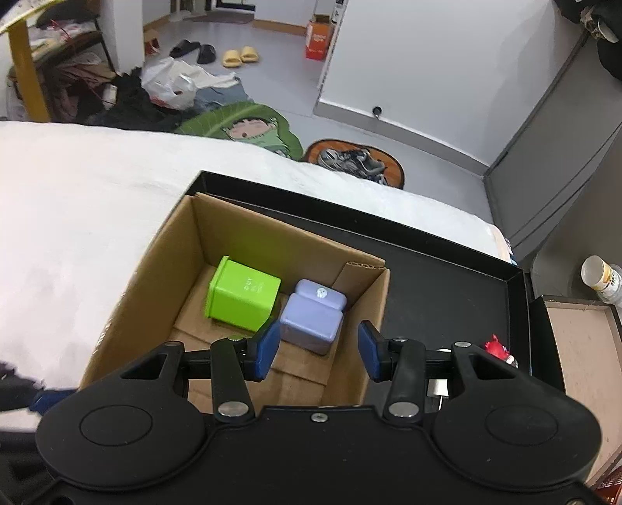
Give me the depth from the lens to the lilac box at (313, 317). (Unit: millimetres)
~227 millimetres
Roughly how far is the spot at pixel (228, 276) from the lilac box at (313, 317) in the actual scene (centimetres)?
~7.5 centimetres
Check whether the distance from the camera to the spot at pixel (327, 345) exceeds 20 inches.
No
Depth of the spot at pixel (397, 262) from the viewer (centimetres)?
~33.5 centimetres
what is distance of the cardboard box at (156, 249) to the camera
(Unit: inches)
~6.9 inches
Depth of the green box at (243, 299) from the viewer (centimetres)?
~21.5 centimetres
